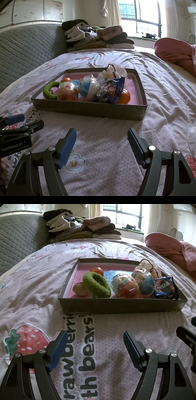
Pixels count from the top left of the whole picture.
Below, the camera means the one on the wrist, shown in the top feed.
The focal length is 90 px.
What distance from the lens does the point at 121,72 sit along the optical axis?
0.770ft

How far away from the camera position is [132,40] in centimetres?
107.3

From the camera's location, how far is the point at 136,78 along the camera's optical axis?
28.4cm

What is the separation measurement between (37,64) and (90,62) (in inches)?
26.39

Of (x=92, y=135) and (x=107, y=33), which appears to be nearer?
(x=92, y=135)

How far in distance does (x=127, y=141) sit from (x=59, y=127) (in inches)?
5.05

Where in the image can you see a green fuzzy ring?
(49, 90)

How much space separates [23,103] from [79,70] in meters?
0.27

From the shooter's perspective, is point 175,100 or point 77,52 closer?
point 175,100

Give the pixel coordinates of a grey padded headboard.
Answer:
(20,50)

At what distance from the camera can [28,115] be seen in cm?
20.6

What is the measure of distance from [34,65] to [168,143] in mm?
1086

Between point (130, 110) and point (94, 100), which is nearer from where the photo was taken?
point (130, 110)

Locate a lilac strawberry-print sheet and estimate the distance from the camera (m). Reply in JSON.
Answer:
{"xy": [164, 105], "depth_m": 0.186}

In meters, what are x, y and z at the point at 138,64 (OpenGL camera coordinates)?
(0.221, 0.193, -0.459)

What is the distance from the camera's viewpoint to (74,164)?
0.11 m

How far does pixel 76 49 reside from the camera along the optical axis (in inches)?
48.13

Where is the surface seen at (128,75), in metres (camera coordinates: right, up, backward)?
(0.114, 0.088, -0.333)

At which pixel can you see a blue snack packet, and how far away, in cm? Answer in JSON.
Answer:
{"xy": [112, 90], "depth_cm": 16.6}

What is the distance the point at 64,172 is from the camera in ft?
0.32

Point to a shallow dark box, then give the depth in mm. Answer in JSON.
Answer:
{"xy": [88, 108], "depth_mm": 179}

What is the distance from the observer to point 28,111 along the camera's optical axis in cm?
22.1
